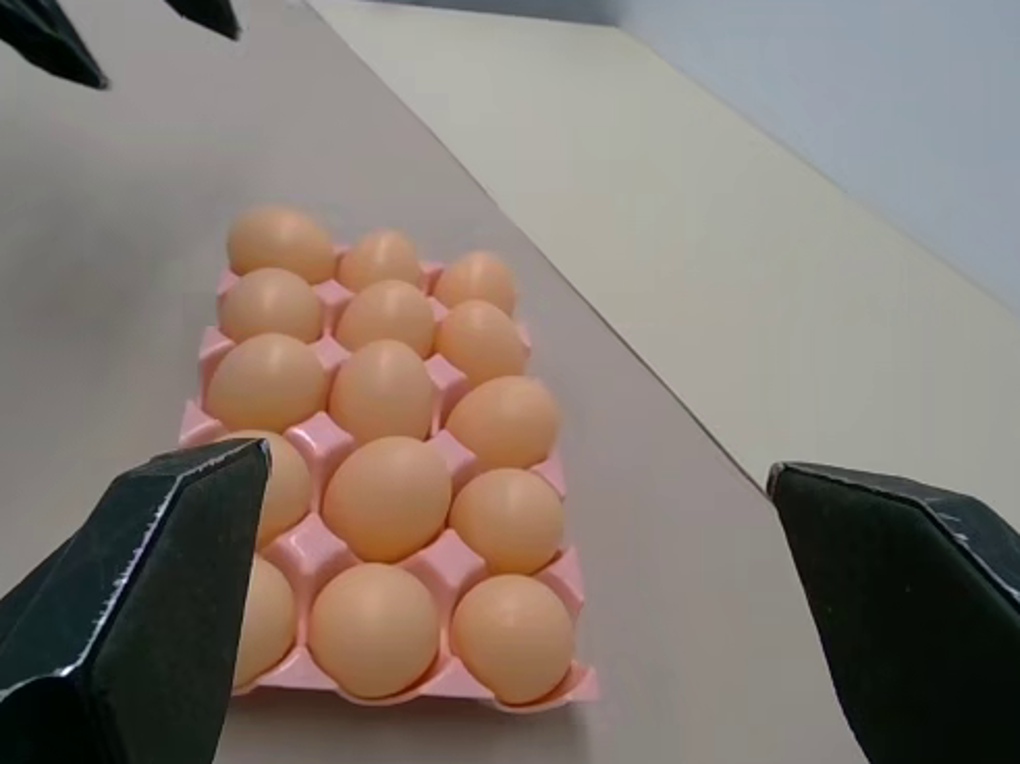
<question>Compared to 2 centimetres, is the egg at (372, 638) wider? (yes/no)</question>
<answer>Yes</answer>
<question>From where this photo was taken, how far away is the egg at (372, 638) in cm? Answer in a sentence.</question>
<answer>From the lens, the egg at (372, 638) is about 23.1 centimetres away.</answer>
